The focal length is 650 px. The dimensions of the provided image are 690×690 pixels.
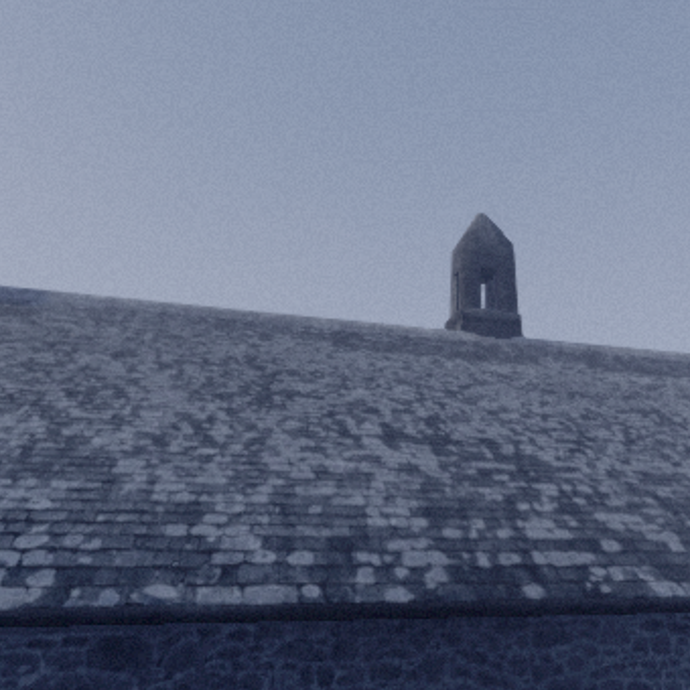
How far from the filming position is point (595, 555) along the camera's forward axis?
35.0 ft

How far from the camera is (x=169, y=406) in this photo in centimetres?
1293

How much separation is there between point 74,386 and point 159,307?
4055mm

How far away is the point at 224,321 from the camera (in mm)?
16775

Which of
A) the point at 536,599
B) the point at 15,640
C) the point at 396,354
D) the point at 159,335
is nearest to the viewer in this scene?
the point at 15,640

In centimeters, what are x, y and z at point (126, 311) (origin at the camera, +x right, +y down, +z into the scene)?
(-506, -93, 1651)

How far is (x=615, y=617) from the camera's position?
32.7 feet

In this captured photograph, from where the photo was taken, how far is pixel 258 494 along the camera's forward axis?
11063 mm

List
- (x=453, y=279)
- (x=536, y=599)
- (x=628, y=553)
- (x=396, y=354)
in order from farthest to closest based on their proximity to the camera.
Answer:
1. (x=453, y=279)
2. (x=396, y=354)
3. (x=628, y=553)
4. (x=536, y=599)

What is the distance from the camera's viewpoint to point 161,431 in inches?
481

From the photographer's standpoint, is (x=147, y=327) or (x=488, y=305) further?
(x=488, y=305)

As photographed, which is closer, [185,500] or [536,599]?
[536,599]

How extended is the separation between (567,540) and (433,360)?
21.5ft

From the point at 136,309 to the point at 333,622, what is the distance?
976 centimetres

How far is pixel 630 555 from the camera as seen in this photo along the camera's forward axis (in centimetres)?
1073

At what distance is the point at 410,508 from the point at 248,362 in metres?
5.52

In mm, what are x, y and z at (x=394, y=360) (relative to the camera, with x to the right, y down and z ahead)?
(1320, 307, 16288)

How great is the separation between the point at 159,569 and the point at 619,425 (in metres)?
10.2

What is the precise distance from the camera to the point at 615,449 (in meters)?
13.8

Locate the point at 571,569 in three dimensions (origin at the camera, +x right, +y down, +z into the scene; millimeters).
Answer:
(3556, 3401, 10325)

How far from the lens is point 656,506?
39.5 ft

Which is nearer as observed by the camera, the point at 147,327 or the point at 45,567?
the point at 45,567

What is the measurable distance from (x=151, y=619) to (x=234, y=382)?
5716 mm
